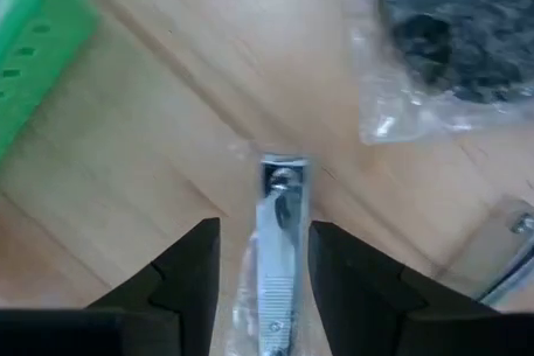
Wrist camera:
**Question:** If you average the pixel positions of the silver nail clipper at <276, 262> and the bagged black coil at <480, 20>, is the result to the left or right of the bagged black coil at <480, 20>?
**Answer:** Left

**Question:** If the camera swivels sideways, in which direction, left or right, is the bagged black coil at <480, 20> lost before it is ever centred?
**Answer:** Left

